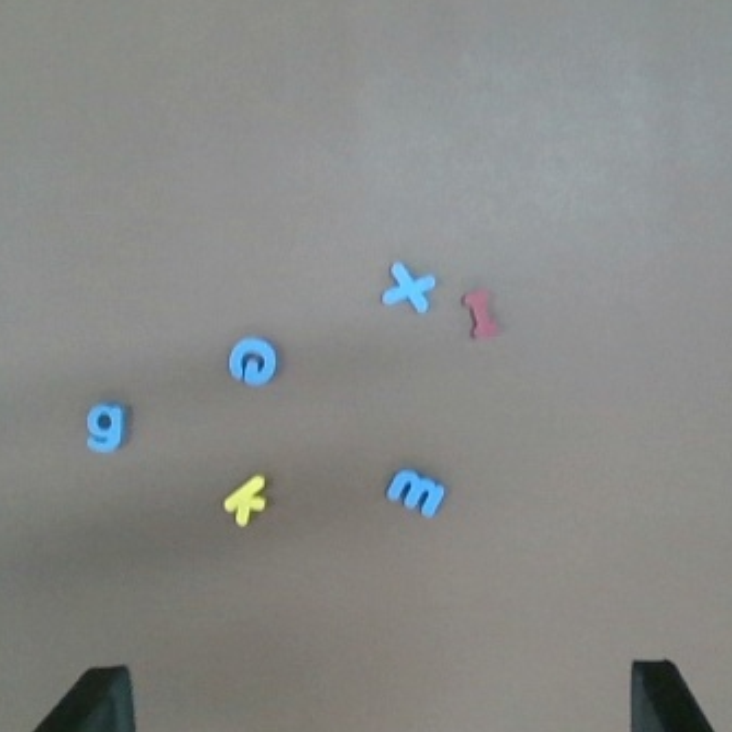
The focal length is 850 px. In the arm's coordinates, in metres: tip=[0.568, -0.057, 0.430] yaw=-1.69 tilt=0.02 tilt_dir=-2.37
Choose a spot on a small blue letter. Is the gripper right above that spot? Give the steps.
Small blue letter: pixel (414, 490)
Spot straight below the gripper: (407, 374)
Offset right in the picture ~ 0.004 m
Offset up in the picture ~ -0.082 m
Picture right, in the arm's axes = (cos(yaw), sin(yaw)) = (cos(-1.69), sin(-1.69)) = (-0.119, -0.993)
Picture up, in the arm's axes = (-sin(yaw), cos(yaw)) = (0.993, -0.119)
Move = offset right * picture right + offset up * picture up = 0.004 * (-0.119, -0.993) + (-0.082) * (0.993, -0.119) = (-0.082, 0.006) m
Goal = tip + move = (0.568, -0.057) + (-0.082, 0.006) = (0.486, -0.051) m
Distance to move = sqrt((-0.082)**2 + 0.006**2) = 0.082 m
Lined up (within 0.02 m)? 0.082 >= 0.02, so no
